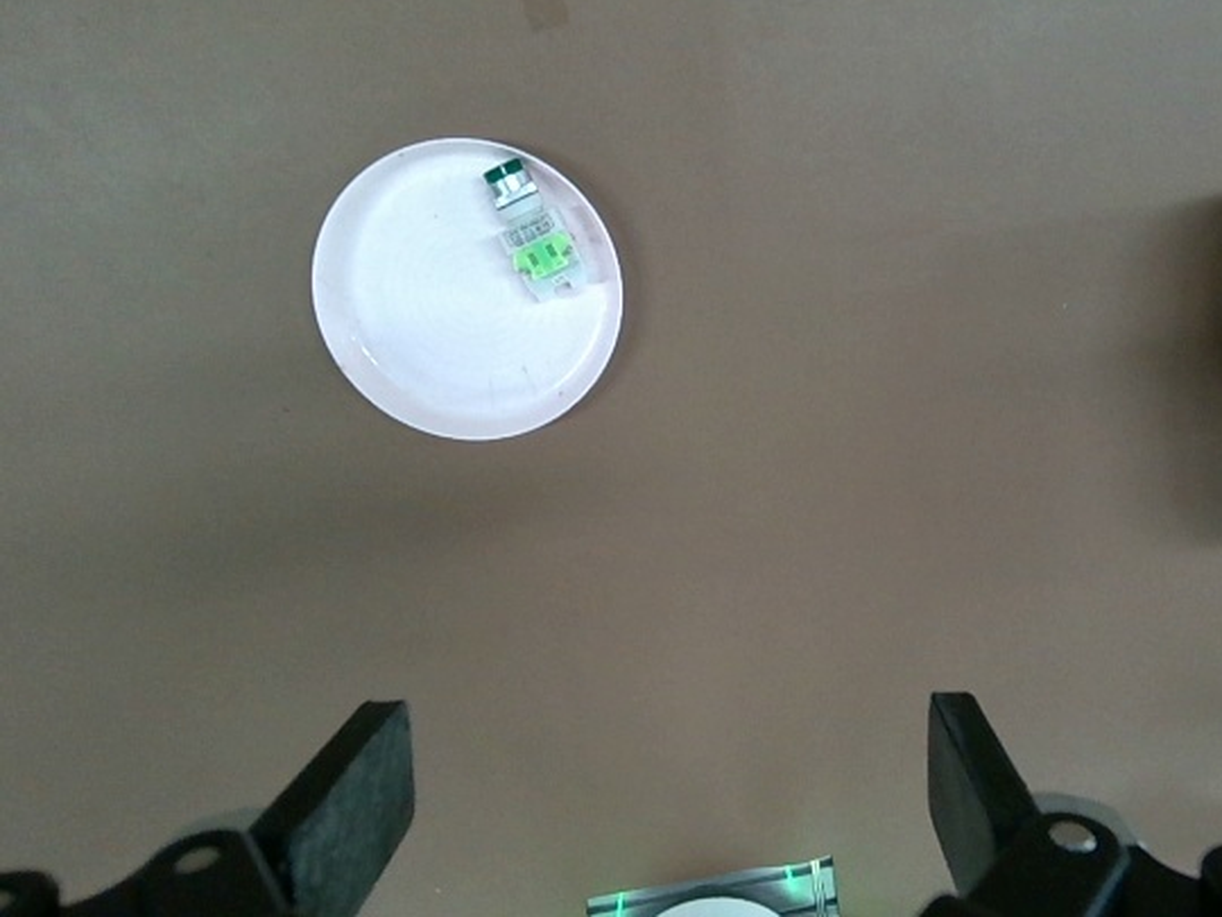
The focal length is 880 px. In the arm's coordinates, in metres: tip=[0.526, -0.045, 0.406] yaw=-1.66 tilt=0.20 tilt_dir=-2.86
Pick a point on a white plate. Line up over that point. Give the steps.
White plate: at (431, 318)
Where the gripper would land: (666, 306)
Gap right in the picture: about -0.147 m
Gap up in the picture: about -0.001 m
Picture right, in the arm's axes = (cos(yaw), sin(yaw)) = (cos(-1.66), sin(-1.66)) = (-0.089, -0.996)
Picture up, in the arm's axes = (-sin(yaw), cos(yaw)) = (0.996, -0.089)
Move = gap right * picture right + gap up * picture up = -0.147 * (-0.089, -0.996) + (-0.001) * (0.996, -0.089) = (0.012, 0.147) m
Target = tip + move = (0.526, -0.045) + (0.012, 0.147) = (0.538, 0.102) m
Length of the move = sqrt(0.012^2 + 0.147^2) = 0.147 m
Lined up already (within 0.02 m)? 0.147 >= 0.02, so no
